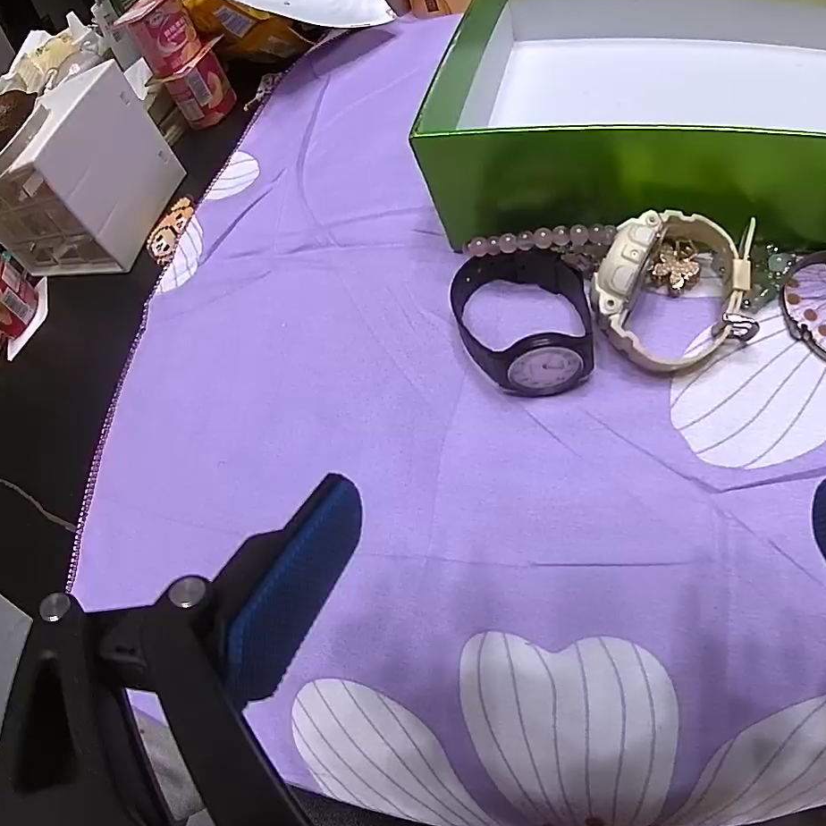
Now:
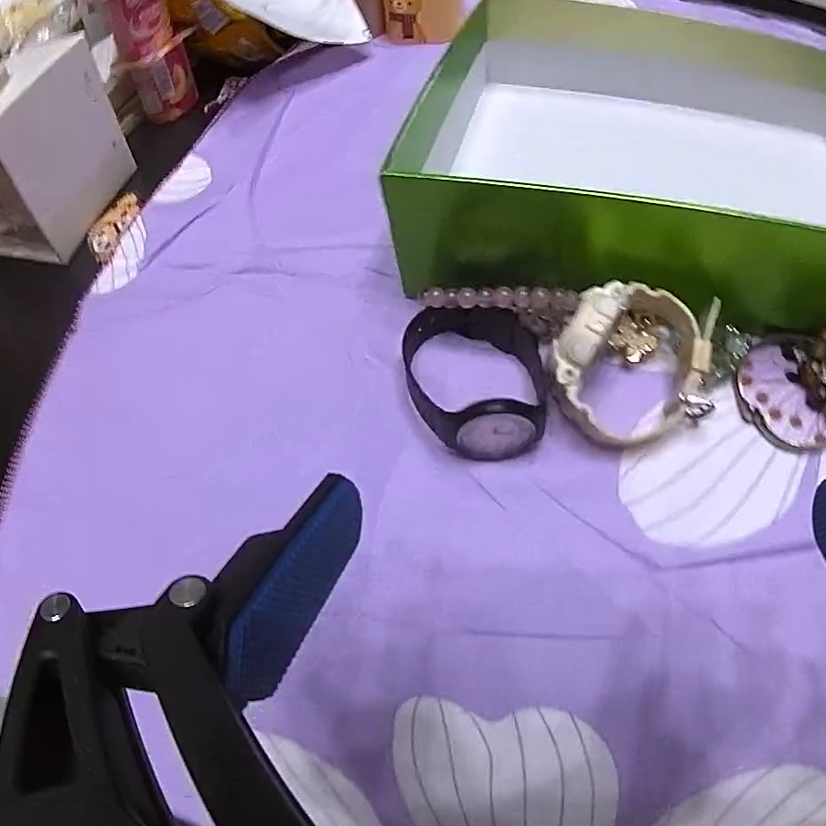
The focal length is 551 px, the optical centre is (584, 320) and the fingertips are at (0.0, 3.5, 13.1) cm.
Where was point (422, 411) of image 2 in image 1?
[474, 356]
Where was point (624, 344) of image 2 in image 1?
[667, 272]
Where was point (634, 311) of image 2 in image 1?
[672, 239]
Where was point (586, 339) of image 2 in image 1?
[624, 268]
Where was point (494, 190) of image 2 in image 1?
[528, 138]
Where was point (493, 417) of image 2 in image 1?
[540, 352]
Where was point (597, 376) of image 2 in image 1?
[643, 306]
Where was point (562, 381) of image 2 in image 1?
[605, 312]
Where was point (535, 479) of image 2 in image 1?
[589, 410]
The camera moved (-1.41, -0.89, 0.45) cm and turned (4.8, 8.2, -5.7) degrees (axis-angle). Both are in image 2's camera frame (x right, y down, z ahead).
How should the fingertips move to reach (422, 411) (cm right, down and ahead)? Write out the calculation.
Same point in image 1: (474, 356)
Lens distortion: too large to triangulate
Depth by eye ≈ 20.2 cm
Right of the camera ≈ -6.2 cm
Down from the camera ≈ 3.5 cm
From the fingertips = (right, down, depth) - fingertips = (-6.2, 3.5, 20.2) - (0.0, 3.5, 13.1) = (-6.2, 0.0, 7.1) cm
Between the fingers? no
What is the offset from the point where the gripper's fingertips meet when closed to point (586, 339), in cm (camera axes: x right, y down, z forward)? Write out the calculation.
Same point in image 1: (624, 268)
Lens distortion: small
With the camera's turn undone = (624, 268) rotated by (-4.8, -8.2, 5.7) degrees = (548, 315)
Disparity in x = 548 - 586 = -38 px
Pixels from centre = 548 - 584 = -36 px
Depth = (focal length · move right - pixels from centre · move ahead) / disparity = (551 · (-1.41) - (-36) · 0.45) / (-38) = (-776.91 - (-16.2)) / (-38) = -760.71 / (-38) = 20.0 cm
Right of the camera = (x - centre x) · depth / focal length = (586 - 584) · 20.0 / 551 = 0.1 cm
Down from the camera = (y - centre y) · depth / focal length = (339 - 320) · 20.0 / 551 = 0.7 cm
From the fingertips = (right, down, depth) - fingertips = (0.1, 0.7, 20.0) - (0.0, 3.5, 13.1) = (0.1, -2.8, 6.9) cm
Between the fingers? no
